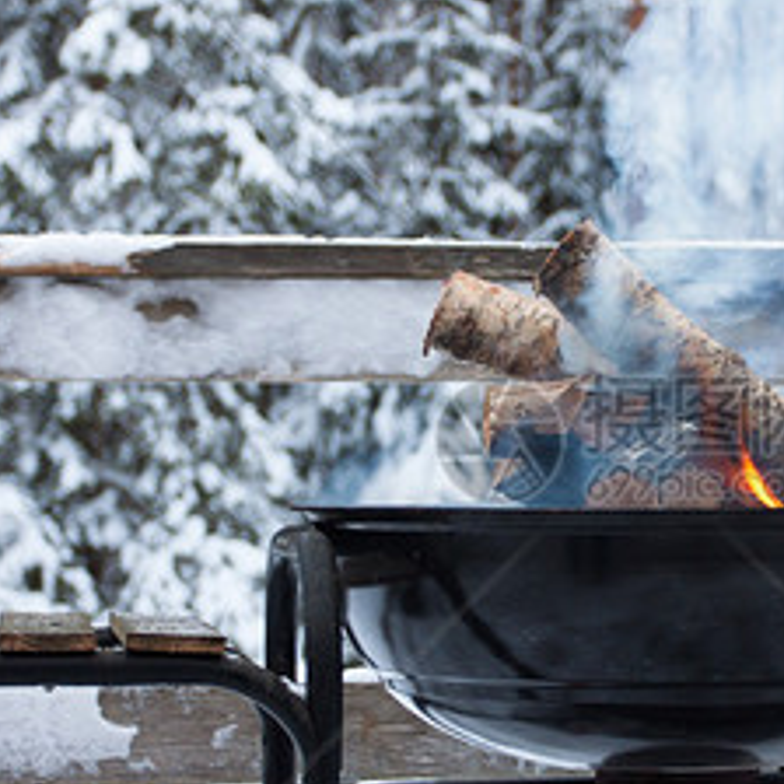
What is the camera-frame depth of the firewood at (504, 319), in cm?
145.0
